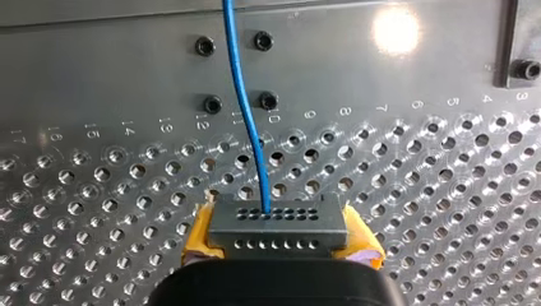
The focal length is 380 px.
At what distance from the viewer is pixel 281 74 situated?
0.675ft

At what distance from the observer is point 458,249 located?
25.2 cm

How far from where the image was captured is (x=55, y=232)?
23.1 centimetres

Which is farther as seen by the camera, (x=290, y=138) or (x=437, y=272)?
(x=437, y=272)

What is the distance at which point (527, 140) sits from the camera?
228mm

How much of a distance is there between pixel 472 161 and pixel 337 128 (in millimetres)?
85

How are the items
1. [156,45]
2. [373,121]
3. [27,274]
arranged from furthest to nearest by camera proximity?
[27,274]
[373,121]
[156,45]

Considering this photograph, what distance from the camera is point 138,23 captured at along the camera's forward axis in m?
0.193

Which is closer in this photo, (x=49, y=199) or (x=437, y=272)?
(x=49, y=199)

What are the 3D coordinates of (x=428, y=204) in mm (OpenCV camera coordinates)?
(97, 25, 239)

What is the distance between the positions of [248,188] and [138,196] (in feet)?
0.212

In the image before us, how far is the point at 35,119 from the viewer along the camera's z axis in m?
0.207

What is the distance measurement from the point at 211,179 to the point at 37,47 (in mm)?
111

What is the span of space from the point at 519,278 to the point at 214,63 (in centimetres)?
24.8

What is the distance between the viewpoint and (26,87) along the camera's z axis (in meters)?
0.201

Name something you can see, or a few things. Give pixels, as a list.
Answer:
- grey connector (278, 222)
- blue cable (246, 109)

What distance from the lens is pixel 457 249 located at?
0.252m

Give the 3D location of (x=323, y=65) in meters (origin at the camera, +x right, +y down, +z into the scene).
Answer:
(0.027, -0.052, 0.205)
